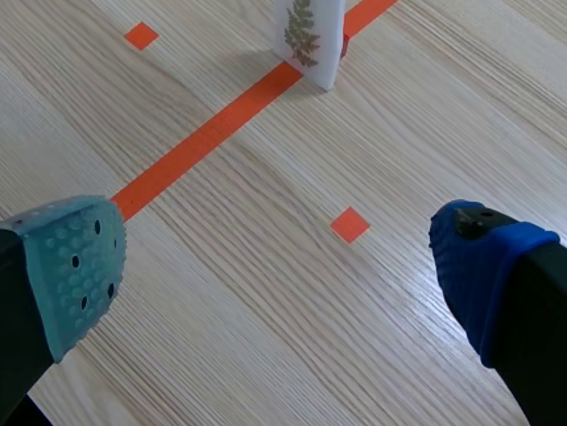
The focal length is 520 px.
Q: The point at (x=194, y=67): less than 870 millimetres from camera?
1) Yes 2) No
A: 1
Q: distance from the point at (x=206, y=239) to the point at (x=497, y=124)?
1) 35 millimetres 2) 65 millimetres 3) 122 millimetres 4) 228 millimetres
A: 4
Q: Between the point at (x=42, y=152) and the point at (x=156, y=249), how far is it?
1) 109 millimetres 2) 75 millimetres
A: 1
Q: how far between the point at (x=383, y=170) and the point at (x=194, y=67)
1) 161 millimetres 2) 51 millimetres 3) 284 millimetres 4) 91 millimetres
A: 1
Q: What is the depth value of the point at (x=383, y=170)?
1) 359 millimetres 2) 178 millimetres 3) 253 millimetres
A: 1
